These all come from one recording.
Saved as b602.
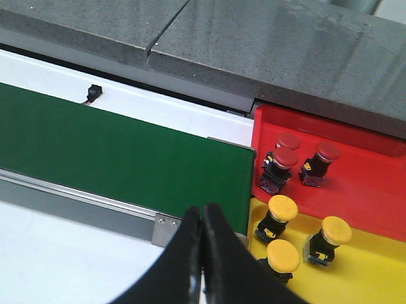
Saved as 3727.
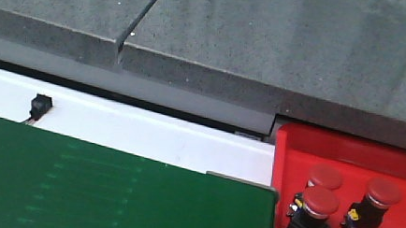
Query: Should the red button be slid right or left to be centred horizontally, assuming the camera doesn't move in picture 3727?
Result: left
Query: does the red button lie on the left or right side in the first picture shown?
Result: right
